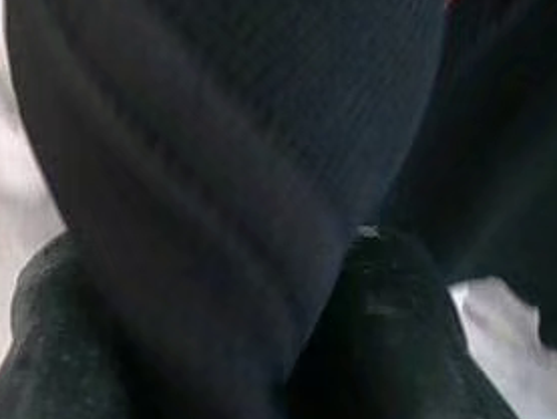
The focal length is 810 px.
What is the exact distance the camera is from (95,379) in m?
0.06

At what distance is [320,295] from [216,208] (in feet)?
0.04

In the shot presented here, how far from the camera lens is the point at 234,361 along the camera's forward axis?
6.4 cm

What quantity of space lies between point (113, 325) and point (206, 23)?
26 millimetres

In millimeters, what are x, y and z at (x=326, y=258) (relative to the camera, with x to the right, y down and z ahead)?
(4, 4, 64)

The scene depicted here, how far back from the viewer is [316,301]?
6.7 cm

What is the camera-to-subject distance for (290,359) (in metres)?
0.07

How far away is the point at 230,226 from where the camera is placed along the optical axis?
0.194ft

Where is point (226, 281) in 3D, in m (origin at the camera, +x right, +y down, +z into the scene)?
(-0.004, 0.005, 0.061)

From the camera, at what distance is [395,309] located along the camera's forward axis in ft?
0.23

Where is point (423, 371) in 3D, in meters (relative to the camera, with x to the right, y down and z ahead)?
(0.011, 0.013, 0.063)

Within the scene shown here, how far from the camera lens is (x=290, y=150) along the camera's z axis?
5.9 centimetres

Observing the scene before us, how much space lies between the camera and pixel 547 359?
778 mm

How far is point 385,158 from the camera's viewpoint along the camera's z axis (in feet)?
0.22

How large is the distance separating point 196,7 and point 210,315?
2.3 centimetres
